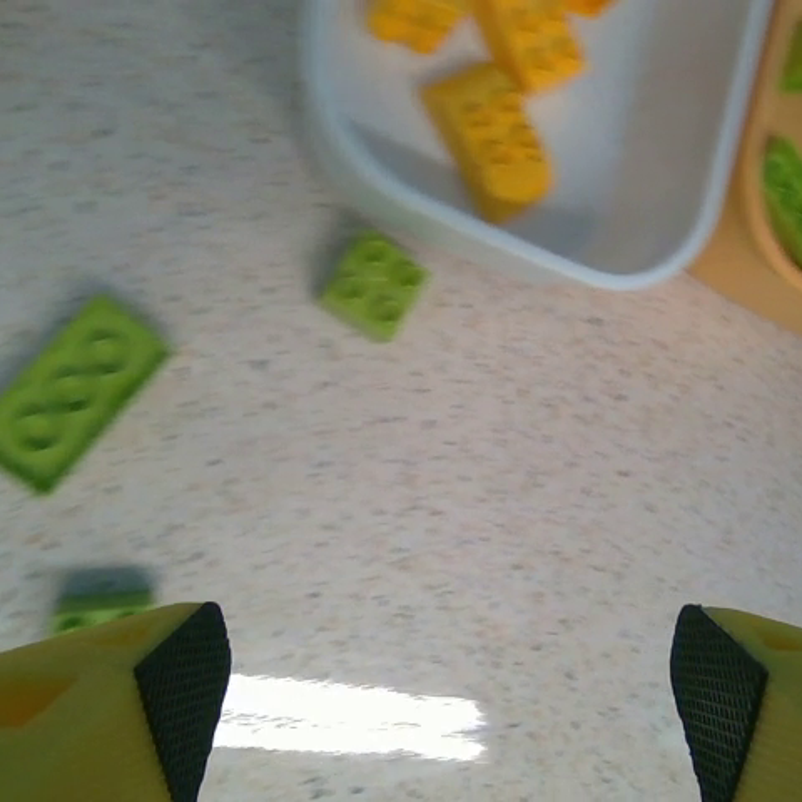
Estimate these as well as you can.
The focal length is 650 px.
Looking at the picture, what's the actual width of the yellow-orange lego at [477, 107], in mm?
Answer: Close to 34 mm.
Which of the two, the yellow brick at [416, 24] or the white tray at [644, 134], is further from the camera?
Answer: It would be the white tray.
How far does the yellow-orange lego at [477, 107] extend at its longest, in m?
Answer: It's 0.059 m long.
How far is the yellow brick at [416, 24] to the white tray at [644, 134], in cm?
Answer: Straight line: 11.6 cm.
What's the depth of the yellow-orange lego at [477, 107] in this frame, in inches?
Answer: Around 10.1 in.
